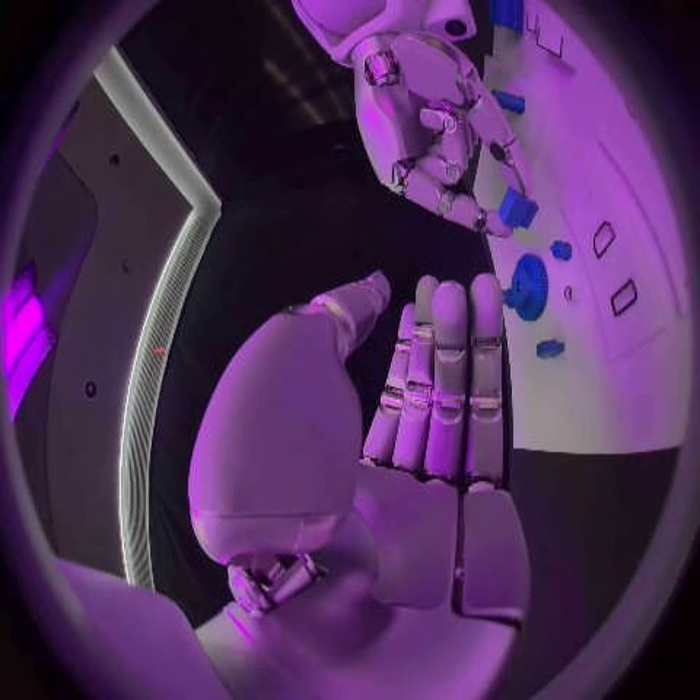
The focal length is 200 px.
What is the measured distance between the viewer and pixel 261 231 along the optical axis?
1.01 metres

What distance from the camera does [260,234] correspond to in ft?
3.31

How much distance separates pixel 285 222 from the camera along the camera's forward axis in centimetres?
97.3

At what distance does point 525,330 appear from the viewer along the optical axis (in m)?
0.20

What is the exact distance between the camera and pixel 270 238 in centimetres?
96.6

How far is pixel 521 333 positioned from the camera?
205mm

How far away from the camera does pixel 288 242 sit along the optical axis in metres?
0.92

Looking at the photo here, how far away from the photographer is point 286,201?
1.03 m
